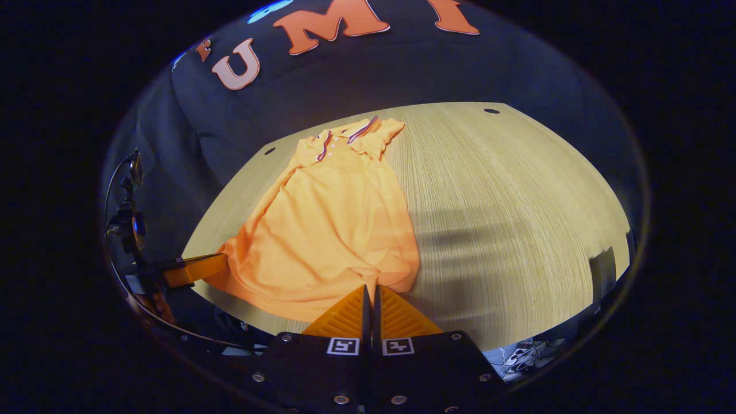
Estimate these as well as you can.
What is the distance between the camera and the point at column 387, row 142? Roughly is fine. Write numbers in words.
thirty-eight centimetres
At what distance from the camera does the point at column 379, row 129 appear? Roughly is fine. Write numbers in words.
forty-two centimetres
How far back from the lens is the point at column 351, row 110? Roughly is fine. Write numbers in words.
sixty centimetres
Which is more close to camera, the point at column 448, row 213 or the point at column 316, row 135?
the point at column 448, row 213
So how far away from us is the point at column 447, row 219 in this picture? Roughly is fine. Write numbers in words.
twenty-one centimetres
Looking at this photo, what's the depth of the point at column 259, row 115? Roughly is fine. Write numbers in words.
fifty-nine centimetres
